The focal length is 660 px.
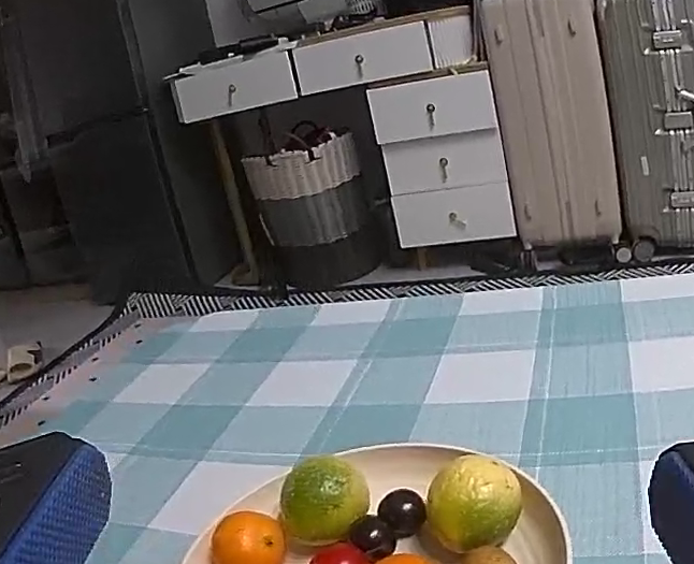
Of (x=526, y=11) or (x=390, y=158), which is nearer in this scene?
(x=526, y=11)

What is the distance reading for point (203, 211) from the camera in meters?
2.14

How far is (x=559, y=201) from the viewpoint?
1844mm

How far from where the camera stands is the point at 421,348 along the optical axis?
57.8cm

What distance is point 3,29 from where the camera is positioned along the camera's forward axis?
212.8 cm

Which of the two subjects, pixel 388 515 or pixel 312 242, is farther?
pixel 312 242

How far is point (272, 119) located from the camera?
2.21 m

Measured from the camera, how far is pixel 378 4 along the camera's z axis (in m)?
1.90

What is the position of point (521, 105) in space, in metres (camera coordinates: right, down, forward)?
(0.487, -0.494, 1.759)

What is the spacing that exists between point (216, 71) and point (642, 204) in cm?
131.9

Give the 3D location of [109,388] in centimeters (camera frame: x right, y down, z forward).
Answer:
(-24.5, 10.9, 64.1)

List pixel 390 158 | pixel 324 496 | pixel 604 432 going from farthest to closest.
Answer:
pixel 390 158 → pixel 604 432 → pixel 324 496

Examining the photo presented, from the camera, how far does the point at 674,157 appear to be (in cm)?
167.0

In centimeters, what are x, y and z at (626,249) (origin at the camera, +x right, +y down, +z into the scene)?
(83.0, -9.4, 183.6)

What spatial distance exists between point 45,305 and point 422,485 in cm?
266.5

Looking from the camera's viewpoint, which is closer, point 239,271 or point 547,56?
point 547,56

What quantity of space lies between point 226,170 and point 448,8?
0.89 m

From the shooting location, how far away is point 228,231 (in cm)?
223.7

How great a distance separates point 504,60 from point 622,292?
1.31 meters

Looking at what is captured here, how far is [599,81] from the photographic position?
1.67 metres

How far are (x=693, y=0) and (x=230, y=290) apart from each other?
168.5cm

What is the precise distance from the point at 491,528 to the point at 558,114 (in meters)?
1.64

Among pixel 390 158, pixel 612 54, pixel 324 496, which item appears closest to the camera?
pixel 324 496
